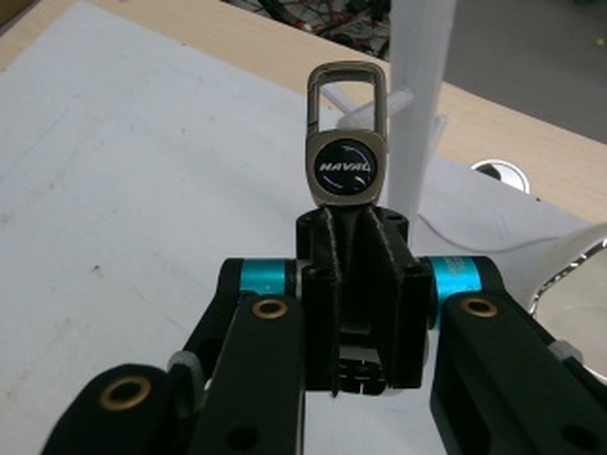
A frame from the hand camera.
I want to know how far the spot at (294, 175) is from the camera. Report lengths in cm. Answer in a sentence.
In this image, the depth of the spot at (294, 175) is roughly 36.4 centimeters.

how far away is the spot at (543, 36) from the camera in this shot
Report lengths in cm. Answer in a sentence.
The spot at (543, 36) appears at a camera distance of 118.7 centimeters.

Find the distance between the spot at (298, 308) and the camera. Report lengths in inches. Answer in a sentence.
In camera coordinates, the spot at (298, 308) has a depth of 2.8 inches.

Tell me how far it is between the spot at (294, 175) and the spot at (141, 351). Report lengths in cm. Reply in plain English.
Straight-line distance, the spot at (294, 175) to the spot at (141, 351): 19.5 centimeters.

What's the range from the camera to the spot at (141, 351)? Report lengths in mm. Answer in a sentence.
The spot at (141, 351) is at a depth of 334 millimeters.

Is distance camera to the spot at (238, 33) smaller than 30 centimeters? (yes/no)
No

